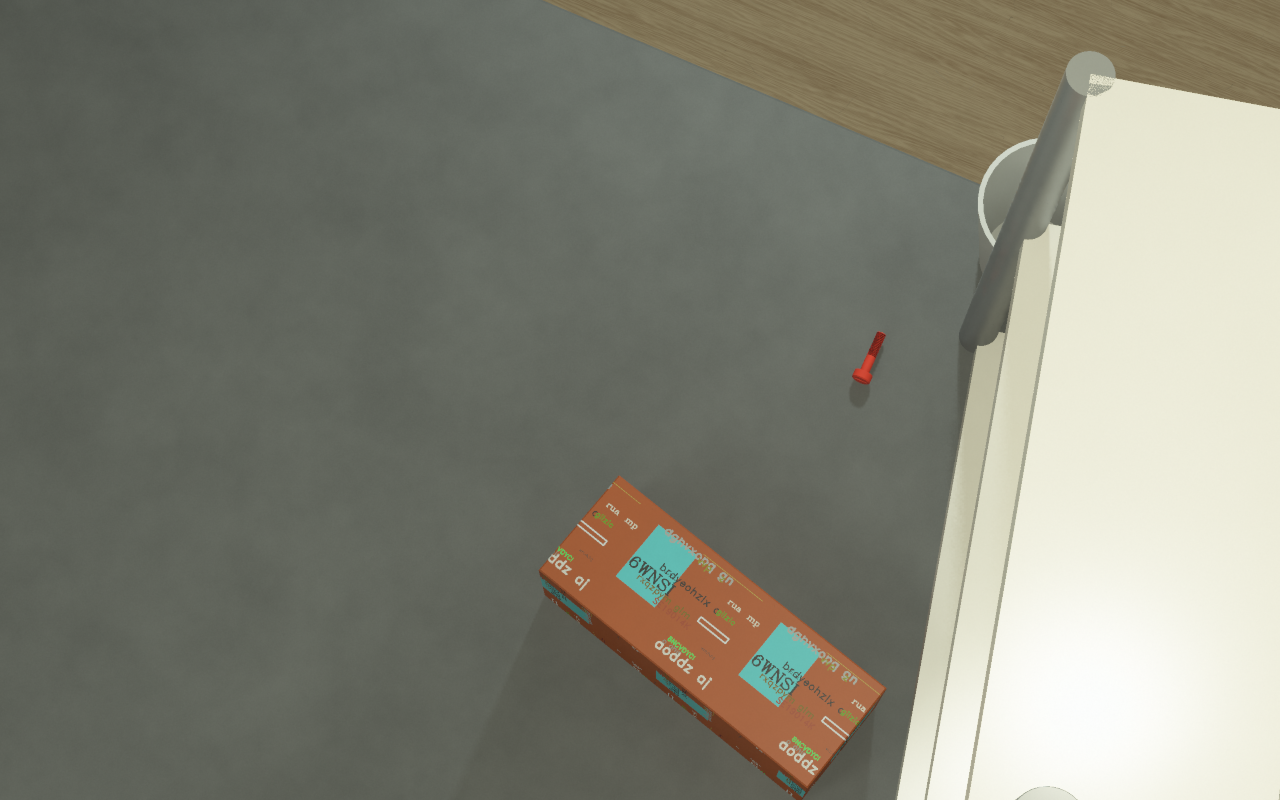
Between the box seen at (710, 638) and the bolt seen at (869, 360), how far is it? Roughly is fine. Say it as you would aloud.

twenty-one centimetres

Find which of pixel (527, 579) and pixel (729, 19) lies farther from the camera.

pixel (729, 19)

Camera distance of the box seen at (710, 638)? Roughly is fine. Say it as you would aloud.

one hundred twenty-seven centimetres

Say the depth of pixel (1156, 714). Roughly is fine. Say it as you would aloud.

ninety-five centimetres

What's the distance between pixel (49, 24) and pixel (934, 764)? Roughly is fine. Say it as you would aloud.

seventy-three centimetres

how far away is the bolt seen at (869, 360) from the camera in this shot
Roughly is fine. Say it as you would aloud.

one hundred thirty-eight centimetres

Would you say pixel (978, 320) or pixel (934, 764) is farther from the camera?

pixel (978, 320)

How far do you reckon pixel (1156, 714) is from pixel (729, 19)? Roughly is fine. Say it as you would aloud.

one hundred forty-four centimetres

